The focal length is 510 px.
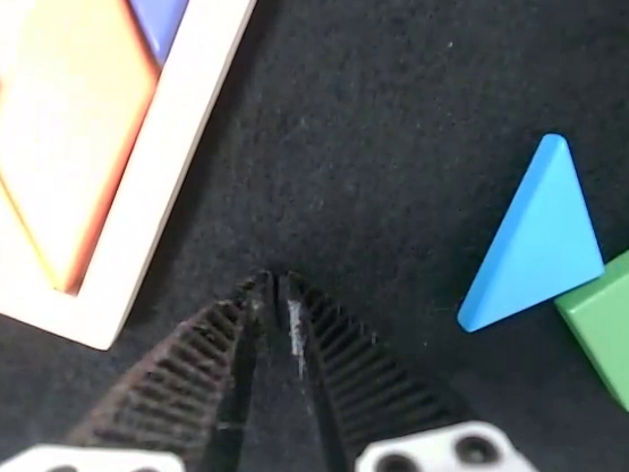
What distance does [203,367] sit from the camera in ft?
0.320

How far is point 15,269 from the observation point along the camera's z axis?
113mm

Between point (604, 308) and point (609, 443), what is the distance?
0.153 feet

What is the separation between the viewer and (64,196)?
10.8 cm

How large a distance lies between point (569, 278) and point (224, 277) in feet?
0.265

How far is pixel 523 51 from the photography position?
111 millimetres

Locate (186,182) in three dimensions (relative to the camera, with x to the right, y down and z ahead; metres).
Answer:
(-0.029, -0.012, 0.117)

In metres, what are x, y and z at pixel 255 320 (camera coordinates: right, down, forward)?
(-0.013, 0.019, 0.115)

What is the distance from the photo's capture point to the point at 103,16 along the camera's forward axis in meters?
0.098

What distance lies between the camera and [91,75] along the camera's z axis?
0.101 m

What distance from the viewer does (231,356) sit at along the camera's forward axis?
0.100m

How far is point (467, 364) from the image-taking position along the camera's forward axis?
134 millimetres

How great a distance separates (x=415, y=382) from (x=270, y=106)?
0.065 meters

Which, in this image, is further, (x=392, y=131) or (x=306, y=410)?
(x=306, y=410)

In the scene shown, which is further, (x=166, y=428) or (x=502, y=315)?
(x=502, y=315)

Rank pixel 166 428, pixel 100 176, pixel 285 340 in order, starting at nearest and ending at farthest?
pixel 166 428
pixel 100 176
pixel 285 340

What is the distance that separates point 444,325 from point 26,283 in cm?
9.8

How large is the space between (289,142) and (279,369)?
0.188ft

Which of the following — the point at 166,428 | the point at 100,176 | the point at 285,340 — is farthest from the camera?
the point at 285,340

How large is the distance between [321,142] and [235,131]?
19 millimetres

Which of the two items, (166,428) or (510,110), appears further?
(510,110)

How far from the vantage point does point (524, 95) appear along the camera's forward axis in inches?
4.47

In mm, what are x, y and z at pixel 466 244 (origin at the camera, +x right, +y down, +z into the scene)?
(37, 2, 124)
